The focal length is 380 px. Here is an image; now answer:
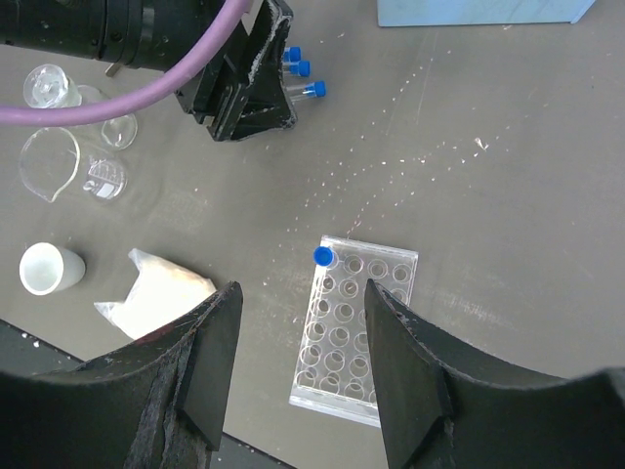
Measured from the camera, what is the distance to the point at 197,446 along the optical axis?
0.297 feet

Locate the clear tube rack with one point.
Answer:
(357, 327)

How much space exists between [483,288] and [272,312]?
0.178 metres

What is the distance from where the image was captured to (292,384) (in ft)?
1.074

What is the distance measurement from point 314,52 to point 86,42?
211mm

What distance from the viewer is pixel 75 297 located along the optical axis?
0.373 metres

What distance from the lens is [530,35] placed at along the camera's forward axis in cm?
32.5

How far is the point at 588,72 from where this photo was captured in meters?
0.313

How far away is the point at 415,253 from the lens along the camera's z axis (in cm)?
32.0

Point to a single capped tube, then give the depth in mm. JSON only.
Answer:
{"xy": [323, 255], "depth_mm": 249}

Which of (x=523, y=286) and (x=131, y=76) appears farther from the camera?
(x=131, y=76)

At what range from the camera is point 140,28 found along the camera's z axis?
0.682 feet

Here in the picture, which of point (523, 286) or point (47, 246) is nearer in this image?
point (523, 286)

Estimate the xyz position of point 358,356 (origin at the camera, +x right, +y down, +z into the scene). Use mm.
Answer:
(39, 99, 321)

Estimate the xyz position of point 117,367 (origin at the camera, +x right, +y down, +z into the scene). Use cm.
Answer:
(-3.5, 2.4, 6.9)

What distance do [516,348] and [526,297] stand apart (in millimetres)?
41

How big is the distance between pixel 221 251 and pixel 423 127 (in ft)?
0.694

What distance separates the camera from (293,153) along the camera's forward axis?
35.0cm

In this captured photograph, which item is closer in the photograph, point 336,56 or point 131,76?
point 336,56
